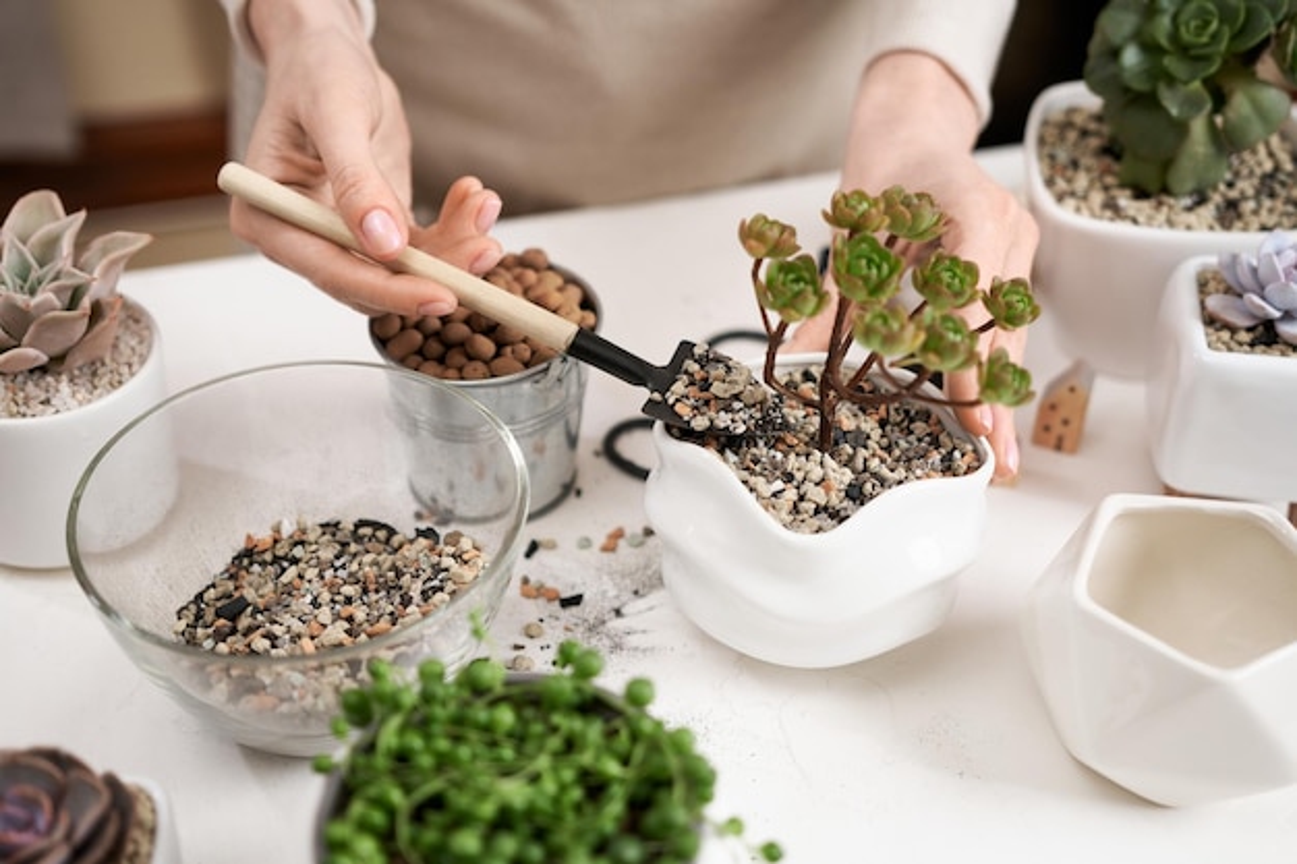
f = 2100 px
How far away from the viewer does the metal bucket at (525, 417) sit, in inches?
The metal bucket at (525, 417) sits about 32.7 in away.
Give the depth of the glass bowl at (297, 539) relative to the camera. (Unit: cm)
Around 81.7 cm.
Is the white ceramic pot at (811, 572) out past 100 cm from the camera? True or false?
False
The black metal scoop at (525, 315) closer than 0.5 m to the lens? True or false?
False
